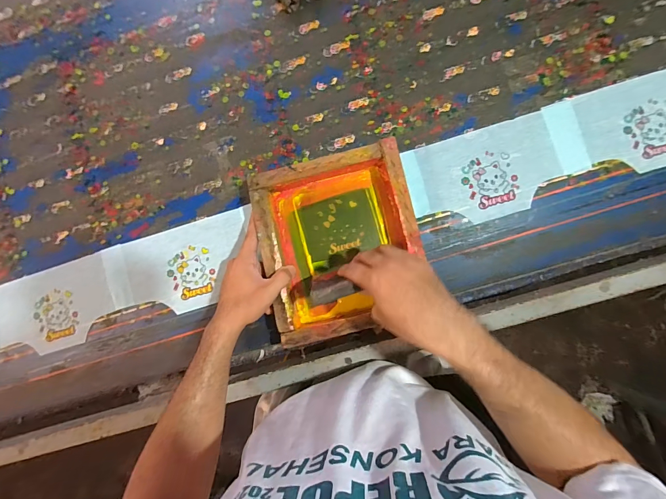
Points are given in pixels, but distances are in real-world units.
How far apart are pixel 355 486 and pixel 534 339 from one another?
132.4cm

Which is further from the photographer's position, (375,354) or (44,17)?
(44,17)

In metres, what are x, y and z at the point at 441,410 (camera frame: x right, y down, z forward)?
(0.125, 0.186, 0.377)

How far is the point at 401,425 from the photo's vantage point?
34.7 centimetres

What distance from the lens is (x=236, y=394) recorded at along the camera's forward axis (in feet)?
1.720

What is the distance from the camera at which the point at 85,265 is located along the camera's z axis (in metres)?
0.549

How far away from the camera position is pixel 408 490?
0.256 m

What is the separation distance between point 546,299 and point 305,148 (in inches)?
17.01

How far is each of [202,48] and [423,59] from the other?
0.366 meters

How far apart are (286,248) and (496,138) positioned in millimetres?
362

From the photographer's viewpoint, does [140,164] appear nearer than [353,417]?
No

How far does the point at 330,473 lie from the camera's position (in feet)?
0.929

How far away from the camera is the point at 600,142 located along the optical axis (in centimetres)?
47.0

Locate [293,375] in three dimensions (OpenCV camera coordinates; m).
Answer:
(-0.063, 0.201, 0.522)

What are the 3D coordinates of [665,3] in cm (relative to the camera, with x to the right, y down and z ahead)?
(47.8, -35.4, 47.1)

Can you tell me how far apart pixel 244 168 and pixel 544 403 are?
50.1 cm

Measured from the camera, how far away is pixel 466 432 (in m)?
0.325

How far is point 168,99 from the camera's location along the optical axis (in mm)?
552

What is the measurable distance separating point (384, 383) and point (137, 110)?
23.17 inches

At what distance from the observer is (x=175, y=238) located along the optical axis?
538 mm

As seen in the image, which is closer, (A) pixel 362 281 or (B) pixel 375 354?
(A) pixel 362 281

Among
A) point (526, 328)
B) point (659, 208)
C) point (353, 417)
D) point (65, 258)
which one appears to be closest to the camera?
point (353, 417)

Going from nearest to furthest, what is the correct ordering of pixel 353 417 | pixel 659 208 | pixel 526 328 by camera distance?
pixel 353 417 → pixel 659 208 → pixel 526 328
